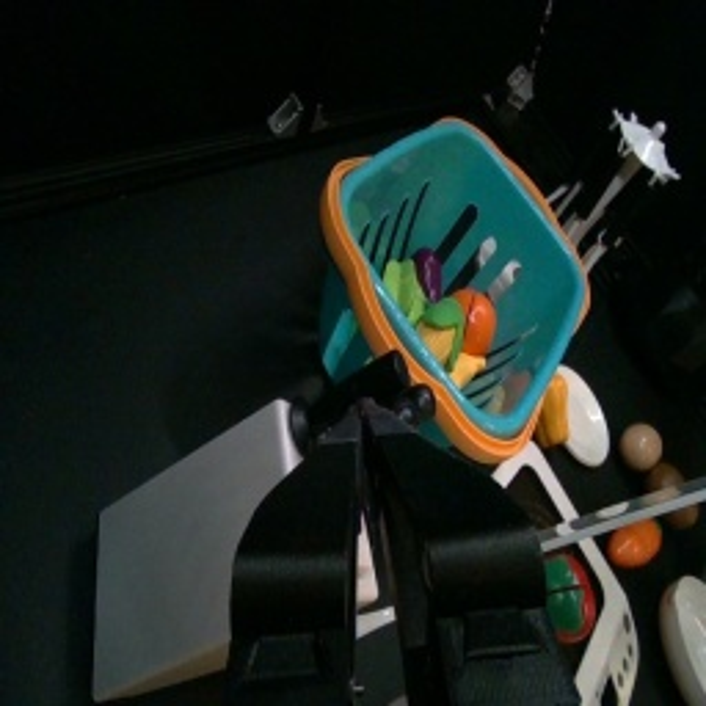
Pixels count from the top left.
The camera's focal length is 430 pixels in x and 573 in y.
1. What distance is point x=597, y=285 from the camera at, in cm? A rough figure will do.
83 centimetres.
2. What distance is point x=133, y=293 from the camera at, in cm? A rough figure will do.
43 centimetres.
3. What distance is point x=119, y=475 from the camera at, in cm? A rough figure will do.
36 centimetres.
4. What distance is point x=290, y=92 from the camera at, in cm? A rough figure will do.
57 centimetres.
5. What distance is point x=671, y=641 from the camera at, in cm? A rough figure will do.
47 centimetres.
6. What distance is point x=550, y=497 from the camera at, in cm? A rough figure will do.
47 centimetres.
